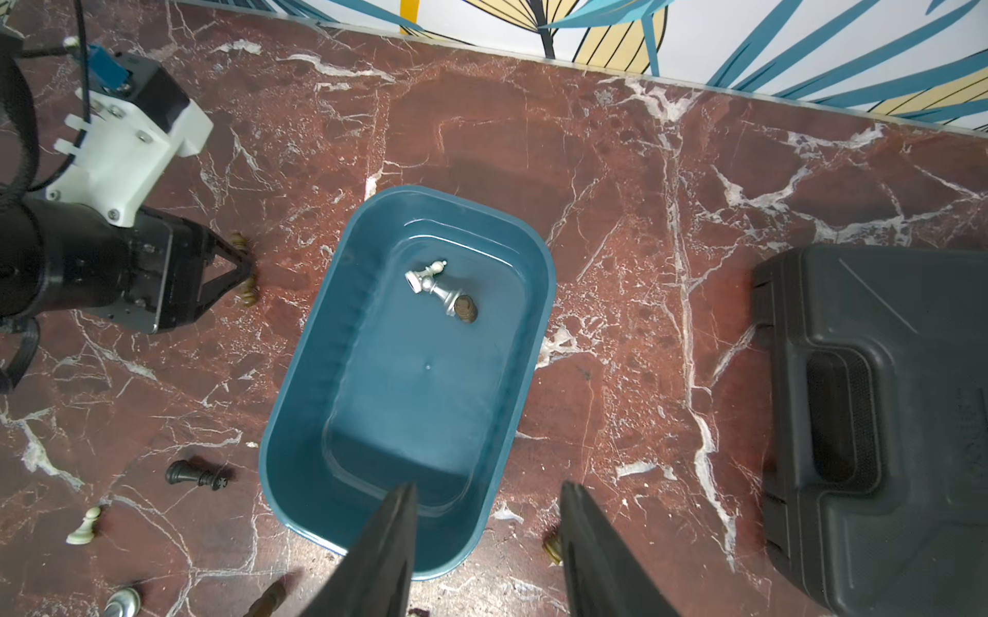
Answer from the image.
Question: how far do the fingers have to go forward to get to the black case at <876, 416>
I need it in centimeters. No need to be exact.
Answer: Around 12 centimeters

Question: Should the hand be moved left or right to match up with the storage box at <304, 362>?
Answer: Left

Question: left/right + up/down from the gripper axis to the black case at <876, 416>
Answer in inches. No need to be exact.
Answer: Right: 10 inches, down: 3 inches

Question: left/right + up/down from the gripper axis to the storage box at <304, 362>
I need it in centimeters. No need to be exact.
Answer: Left: 14 centimeters, down: 7 centimeters

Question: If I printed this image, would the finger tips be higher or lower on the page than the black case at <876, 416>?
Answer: Lower

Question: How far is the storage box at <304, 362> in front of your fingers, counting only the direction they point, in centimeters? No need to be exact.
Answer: Around 15 centimeters

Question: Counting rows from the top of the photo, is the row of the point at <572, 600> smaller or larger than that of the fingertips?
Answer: Larger

